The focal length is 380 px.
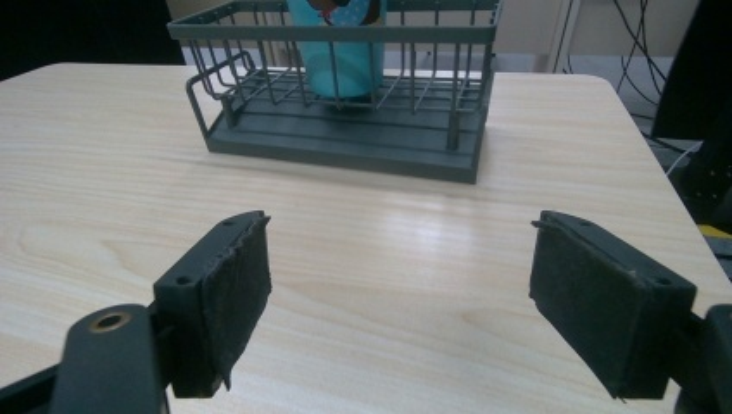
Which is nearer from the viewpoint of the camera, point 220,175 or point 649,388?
point 649,388

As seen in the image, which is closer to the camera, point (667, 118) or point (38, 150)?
point (38, 150)

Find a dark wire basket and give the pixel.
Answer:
(435, 112)

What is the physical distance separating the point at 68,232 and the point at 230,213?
0.114 metres

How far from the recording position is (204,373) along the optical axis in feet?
0.225

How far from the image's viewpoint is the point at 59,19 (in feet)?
3.854

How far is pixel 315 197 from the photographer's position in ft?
0.884

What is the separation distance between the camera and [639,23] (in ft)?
4.023

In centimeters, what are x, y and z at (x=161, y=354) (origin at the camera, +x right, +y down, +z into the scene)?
(-3.4, 2.5, 6.3)

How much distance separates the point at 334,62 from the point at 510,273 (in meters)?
0.173

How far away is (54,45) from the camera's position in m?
1.159

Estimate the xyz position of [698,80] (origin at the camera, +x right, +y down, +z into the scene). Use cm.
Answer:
(93.7, -35.7, 105.0)

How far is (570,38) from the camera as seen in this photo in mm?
1345

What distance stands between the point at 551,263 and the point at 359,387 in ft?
0.349

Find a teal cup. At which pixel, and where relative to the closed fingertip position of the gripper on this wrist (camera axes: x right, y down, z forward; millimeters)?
(335, 47), offset (-29, -116, 145)

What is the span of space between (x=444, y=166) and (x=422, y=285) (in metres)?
0.098

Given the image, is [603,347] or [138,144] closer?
[603,347]

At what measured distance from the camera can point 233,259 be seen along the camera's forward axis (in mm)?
77

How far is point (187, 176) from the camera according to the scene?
0.999ft
